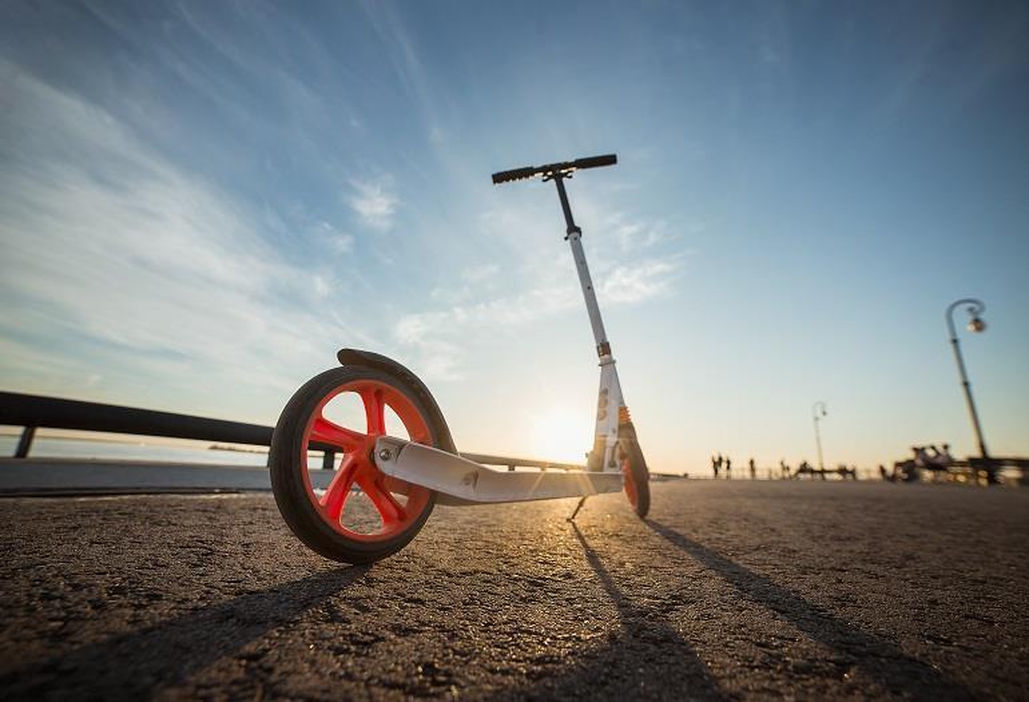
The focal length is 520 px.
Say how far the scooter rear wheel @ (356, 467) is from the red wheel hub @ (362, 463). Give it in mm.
9 mm
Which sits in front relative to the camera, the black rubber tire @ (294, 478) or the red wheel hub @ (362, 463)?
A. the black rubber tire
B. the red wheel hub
A
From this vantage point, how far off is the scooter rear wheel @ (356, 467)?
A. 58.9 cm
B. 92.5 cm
A
